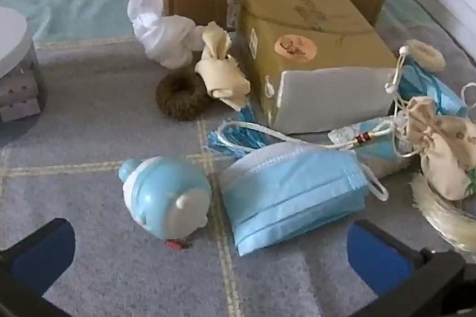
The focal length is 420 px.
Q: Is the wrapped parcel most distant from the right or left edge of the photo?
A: left
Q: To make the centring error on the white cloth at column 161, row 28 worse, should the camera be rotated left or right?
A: right
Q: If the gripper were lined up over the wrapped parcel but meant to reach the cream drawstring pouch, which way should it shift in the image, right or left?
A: right
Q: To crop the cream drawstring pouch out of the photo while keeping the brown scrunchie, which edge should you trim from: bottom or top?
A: bottom
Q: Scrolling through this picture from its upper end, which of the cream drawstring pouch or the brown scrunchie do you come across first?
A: the brown scrunchie
